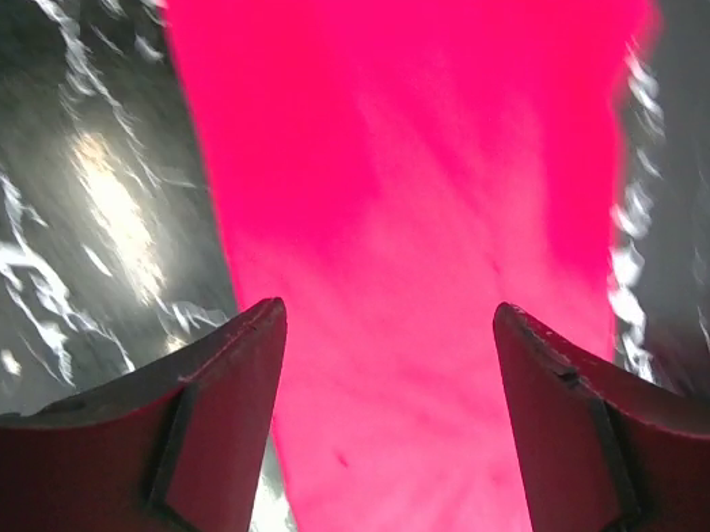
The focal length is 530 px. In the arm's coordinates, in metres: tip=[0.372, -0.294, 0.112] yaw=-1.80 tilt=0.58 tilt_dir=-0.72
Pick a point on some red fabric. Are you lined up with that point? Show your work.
Red fabric: pixel (399, 79)
Going straight down, the gripper lands at: (328, 218)
Offset right in the image ≈ 0.031 m
Offset up in the image ≈ 0.058 m
Image right, in the arm's axes = (cos(yaw), sin(yaw)) = (cos(-1.80), sin(-1.80)) = (-0.227, -0.974)
Image up, in the arm's axes = (-sin(yaw), cos(yaw)) = (0.974, -0.227)
Move = offset right × image right + offset up × image up = 0.031 × (-0.227, -0.974) + 0.058 × (0.974, -0.227) = (0.049, -0.043) m
New position = tip + move = (0.372, -0.294) + (0.049, -0.043) = (0.421, -0.337) m
Length of the move = √(0.049² + (-0.043)²) = 0.065 m
Lined up (within 0.02 m)? 0.065 ≥ 0.02, so no
